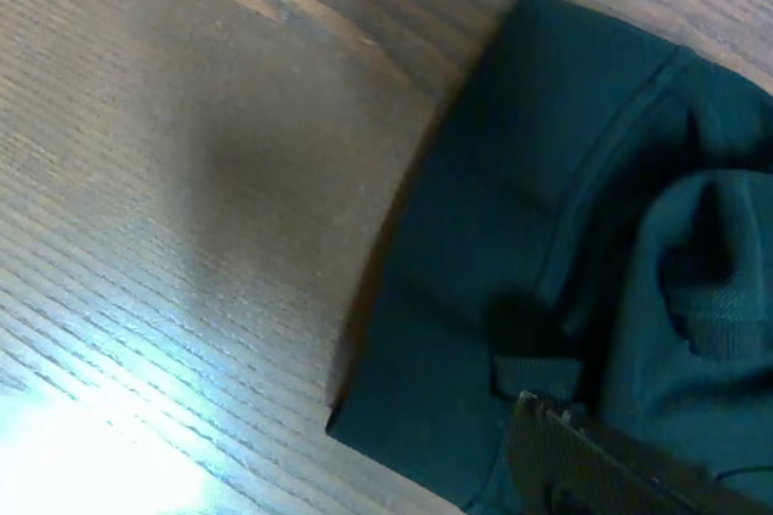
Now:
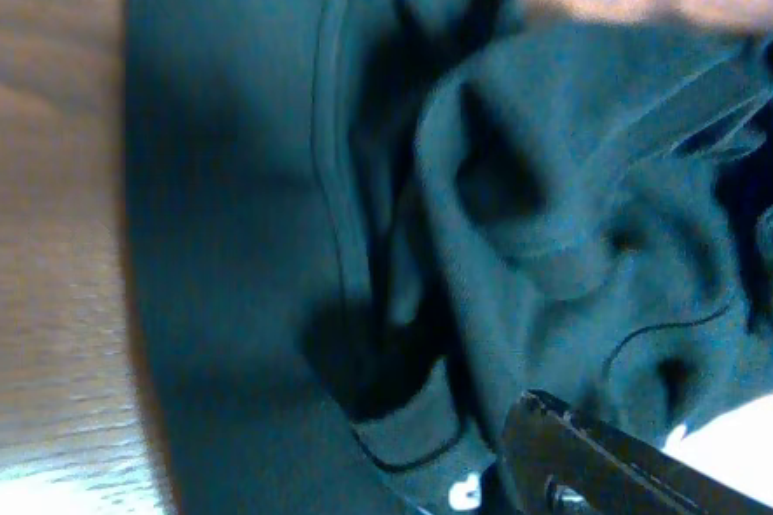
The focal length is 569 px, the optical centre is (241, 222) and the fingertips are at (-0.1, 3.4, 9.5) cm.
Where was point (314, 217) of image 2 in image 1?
[542, 235]
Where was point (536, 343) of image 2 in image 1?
[669, 402]
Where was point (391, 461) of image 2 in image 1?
[511, 398]
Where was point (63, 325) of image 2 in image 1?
[344, 208]
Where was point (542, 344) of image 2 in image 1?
[673, 405]
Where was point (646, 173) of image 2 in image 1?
out of view
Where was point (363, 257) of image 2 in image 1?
[562, 278]
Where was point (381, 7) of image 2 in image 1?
[673, 121]
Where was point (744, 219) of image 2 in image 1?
out of view
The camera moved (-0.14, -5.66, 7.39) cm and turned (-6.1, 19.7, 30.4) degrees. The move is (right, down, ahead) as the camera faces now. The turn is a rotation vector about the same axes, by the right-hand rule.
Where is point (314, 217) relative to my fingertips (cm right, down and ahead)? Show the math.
Match in image 1: (542, 235)
Lens distortion: small
Corrected for the turn = (542, 235) rotated by (6.1, -19.7, -30.4) degrees = (288, 86)
Shift in y = 86 - 217 = -131 px
Pixels from centre = 86 - 222 = -136 px
Depth = (focal length * move down - pixels from centre * move ahead) / shift = (569 * (-5.66) - (-136) * 7.39) / (-131) = (-3220.54 - (-1005.04)) / (-131) = -2215.5 / (-131) = 16.9 cm
Right of the camera = (x - centre x) * depth / focal length = (314 - 241) * 16.9 / 569 = 2.2 cm
Down from the camera = (y - centre y) * depth / focal length = (217 - 222) * 16.9 / 569 = -0.1 cm
From the fingertips = (right, down, depth) - fingertips = (2.2, -0.1, 16.9) - (-0.1, 3.4, 9.5) = (2.3, -3.5, 7.4) cm
Between the fingers? no
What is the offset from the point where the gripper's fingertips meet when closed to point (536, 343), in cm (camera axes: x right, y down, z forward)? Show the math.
Match in image 1: (669, 402)
Lens distortion: small
Corrected for the turn = (669, 402) rotated by (6.1, -19.7, -30.4) degrees = (433, 163)
Shift in y = 163 - 343 = -180 px
Pixels from centre = 163 - 222 = -59 px
Depth = (focal length * move down - pixels from centre * move ahead) / shift = (569 * (-5.66) - (-59) * 7.39) / (-180) = (-3220.54 - (-436.01)) / (-180) = -2784.53 / (-180) = 15.5 cm
Right of the camera = (x - centre x) * depth / focal length = (536 - 241) * 15.5 / 569 = 8.0 cm
Down from the camera = (y - centre y) * depth / focal length = (343 - 222) * 15.5 / 569 = 3.3 cm
From the fingertips = (right, down, depth) - fingertips = (8.0, 3.3, 15.5) - (-0.1, 3.4, 9.5) = (8.1, -0.1, 6.0) cm
Between the fingers? no
